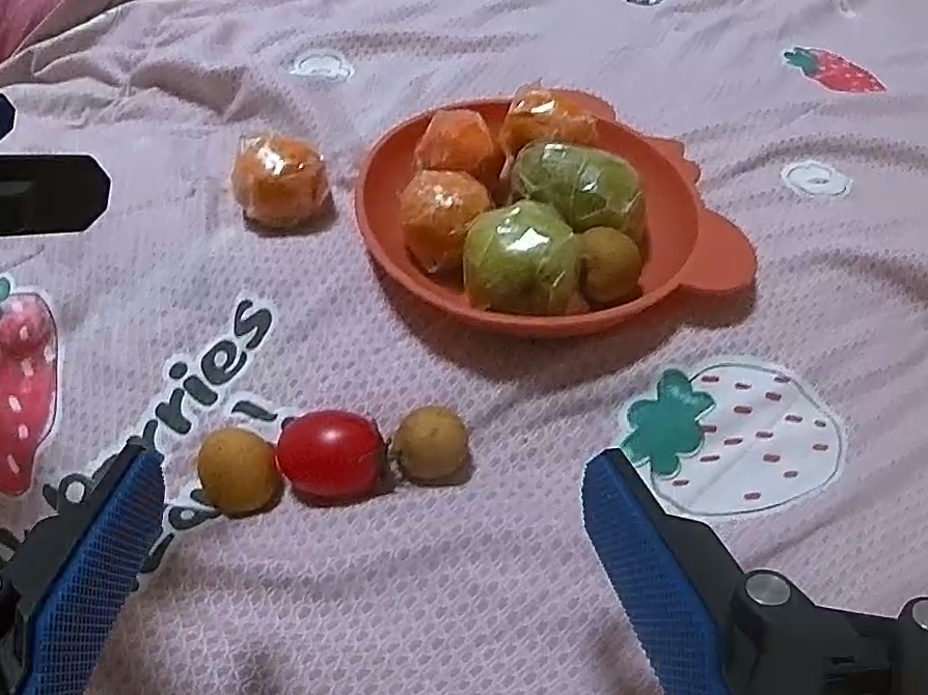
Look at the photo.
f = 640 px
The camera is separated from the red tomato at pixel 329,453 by 18.5 centimeters.
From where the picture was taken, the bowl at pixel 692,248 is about 20.1 centimeters away.
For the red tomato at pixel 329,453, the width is 3.4 centimeters.
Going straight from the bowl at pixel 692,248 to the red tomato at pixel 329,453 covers 14.0 centimeters.
